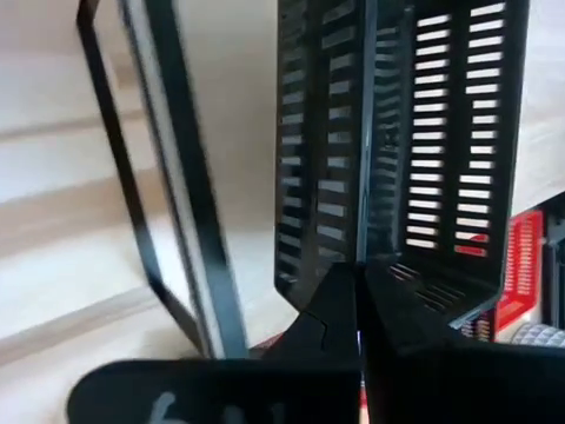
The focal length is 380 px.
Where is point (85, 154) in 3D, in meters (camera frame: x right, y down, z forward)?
(-0.144, -0.042, 0.284)

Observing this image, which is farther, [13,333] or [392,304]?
[13,333]

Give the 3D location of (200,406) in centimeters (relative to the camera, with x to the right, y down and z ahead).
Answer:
(-0.7, 1.7, 3.4)

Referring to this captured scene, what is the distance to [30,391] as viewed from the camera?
0.283 m

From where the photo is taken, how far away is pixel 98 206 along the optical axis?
29.2 centimetres

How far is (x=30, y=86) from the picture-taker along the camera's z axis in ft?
0.858

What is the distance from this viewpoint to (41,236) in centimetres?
27.6

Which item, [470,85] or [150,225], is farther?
[150,225]

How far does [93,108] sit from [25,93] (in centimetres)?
4.1

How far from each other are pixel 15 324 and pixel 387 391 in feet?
0.976

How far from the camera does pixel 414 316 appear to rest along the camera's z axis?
0.228ft

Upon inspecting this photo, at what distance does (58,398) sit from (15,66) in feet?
0.961

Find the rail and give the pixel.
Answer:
(178, 177)

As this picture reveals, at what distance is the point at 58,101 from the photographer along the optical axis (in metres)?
0.271

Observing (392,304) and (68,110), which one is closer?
(392,304)

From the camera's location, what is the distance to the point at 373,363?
72mm

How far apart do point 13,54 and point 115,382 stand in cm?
29.8

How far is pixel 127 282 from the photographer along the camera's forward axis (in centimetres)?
31.0
